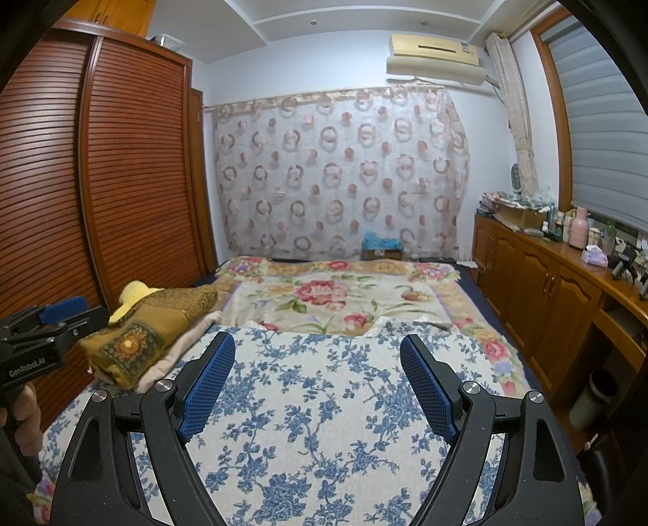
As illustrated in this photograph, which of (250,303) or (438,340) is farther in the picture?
(250,303)

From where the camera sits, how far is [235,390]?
322 millimetres

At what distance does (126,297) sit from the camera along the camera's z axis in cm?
63.5

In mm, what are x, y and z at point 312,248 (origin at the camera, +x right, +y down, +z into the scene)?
(-37, -179, 2237)

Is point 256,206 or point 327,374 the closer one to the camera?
point 327,374

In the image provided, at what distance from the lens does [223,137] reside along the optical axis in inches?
78.09

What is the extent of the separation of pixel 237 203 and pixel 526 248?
7.673 ft

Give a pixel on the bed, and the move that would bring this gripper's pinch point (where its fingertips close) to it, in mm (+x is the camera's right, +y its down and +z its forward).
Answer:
(324,405), offset (9, 145, 166)

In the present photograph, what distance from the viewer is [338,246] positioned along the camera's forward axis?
219.2 centimetres

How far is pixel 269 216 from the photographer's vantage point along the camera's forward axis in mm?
2195

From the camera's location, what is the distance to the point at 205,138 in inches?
77.79

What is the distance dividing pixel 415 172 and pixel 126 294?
2.065 meters

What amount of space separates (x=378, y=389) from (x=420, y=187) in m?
1.933

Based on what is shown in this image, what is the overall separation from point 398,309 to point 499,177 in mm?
1769

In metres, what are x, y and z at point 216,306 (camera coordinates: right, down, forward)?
(-0.450, 0.172, 1.053)

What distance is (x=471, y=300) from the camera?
1.009 meters

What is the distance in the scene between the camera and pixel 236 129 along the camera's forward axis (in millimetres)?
1944

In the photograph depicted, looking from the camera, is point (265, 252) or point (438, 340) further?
point (265, 252)
